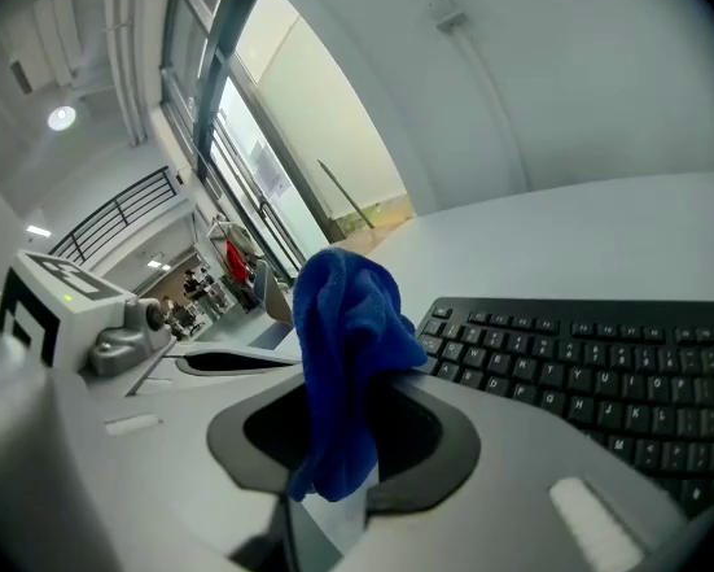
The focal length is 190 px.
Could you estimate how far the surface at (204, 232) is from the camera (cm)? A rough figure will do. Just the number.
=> 332
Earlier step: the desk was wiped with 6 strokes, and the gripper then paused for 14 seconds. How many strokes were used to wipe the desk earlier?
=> 6 strokes
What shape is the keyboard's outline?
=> It is a long rectangle with rounded corners.
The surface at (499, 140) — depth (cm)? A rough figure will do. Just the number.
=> 38
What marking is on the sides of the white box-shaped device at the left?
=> Black and white square-patterned markers
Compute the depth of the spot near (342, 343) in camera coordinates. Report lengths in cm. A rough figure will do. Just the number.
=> 9
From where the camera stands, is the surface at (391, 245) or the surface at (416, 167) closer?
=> surface at (391, 245)
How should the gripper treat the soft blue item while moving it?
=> Keep a steady grip on it and lift it clear so that it doesn't drag or snag on anything nearby.
